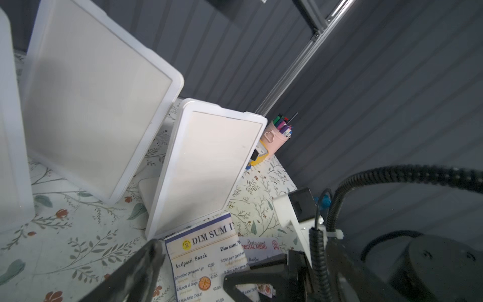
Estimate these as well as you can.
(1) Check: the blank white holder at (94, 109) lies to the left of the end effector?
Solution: Yes.
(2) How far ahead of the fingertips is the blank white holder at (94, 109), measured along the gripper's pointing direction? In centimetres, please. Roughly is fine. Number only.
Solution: 15
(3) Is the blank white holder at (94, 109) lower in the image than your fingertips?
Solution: No.
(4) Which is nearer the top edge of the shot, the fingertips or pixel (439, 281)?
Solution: The fingertips.
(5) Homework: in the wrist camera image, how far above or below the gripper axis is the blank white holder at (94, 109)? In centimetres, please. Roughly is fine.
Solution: up 3
